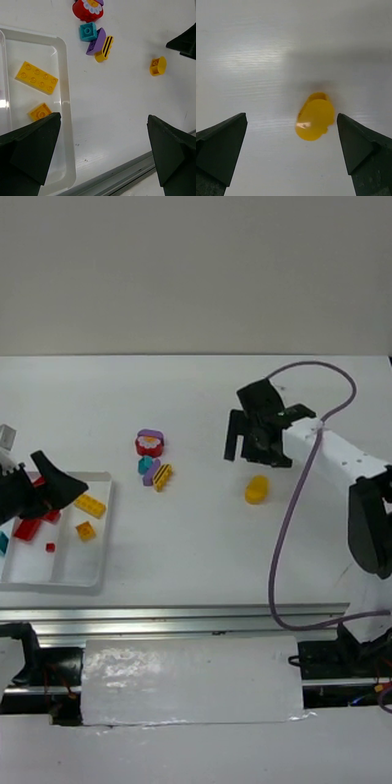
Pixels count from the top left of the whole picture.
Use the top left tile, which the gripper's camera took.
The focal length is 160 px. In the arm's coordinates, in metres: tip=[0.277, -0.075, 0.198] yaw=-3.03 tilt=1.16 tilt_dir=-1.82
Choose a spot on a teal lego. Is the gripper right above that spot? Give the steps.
Teal lego: pixel (88, 31)
Where the gripper would land: (42, 119)
Error right in the picture ≈ 0.078 m
Error up in the picture ≈ 0.196 m
Picture right, in the arm's axes = (cos(yaw), sin(yaw)) = (cos(-3.03), sin(-3.03)) = (-0.994, -0.111)
Picture up, in the arm's axes = (-sin(yaw), cos(yaw)) = (0.111, -0.994)
Move = error right · picture right + error up · picture up = 0.078 · (-0.994, -0.111) + 0.196 · (0.111, -0.994) = (-0.056, -0.203) m
Goal = tip + move = (0.277, -0.075) + (-0.056, -0.203) = (0.221, -0.278) m
Distance to move = √((-0.056)² + (-0.203)²) = 0.211 m
Lined up (within 0.02 m)? 0.211 ≥ 0.02, so no
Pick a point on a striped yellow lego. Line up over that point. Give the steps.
Striped yellow lego: pixel (104, 48)
Where the gripper would land: (42, 119)
Error right in the picture ≈ 0.115 m
Error up in the picture ≈ 0.162 m
Picture right, in the arm's axes = (cos(yaw), sin(yaw)) = (cos(-3.03), sin(-3.03)) = (-0.994, -0.111)
Picture up, in the arm's axes = (-sin(yaw), cos(yaw)) = (0.111, -0.994)
Move = error right · picture right + error up · picture up = 0.115 · (-0.994, -0.111) + 0.162 · (0.111, -0.994) = (-0.096, -0.174) m
Goal = tip + move = (0.277, -0.075) + (-0.096, -0.174) = (0.181, -0.249) m
Distance to move = √((-0.096)² + (-0.174)²) = 0.199 m
Already lined up (within 0.02 m)? 0.199 ≥ 0.02, so no
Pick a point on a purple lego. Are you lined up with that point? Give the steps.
Purple lego: pixel (96, 41)
Where the gripper would land: (42, 119)
Error right in the picture ≈ 0.092 m
Error up in the picture ≈ 0.171 m
Picture right, in the arm's axes = (cos(yaw), sin(yaw)) = (cos(-3.03), sin(-3.03)) = (-0.994, -0.111)
Picture up, in the arm's axes = (-sin(yaw), cos(yaw)) = (0.111, -0.994)
Move = error right · picture right + error up · picture up = 0.092 · (-0.994, -0.111) + 0.171 · (0.111, -0.994) = (-0.072, -0.180) m
Goal = tip + move = (0.277, -0.075) + (-0.072, -0.180) = (0.205, -0.255) m
Distance to move = √((-0.072)² + (-0.180)²) = 0.194 m
Lined up (within 0.02 m)? 0.194 ≥ 0.02, so no
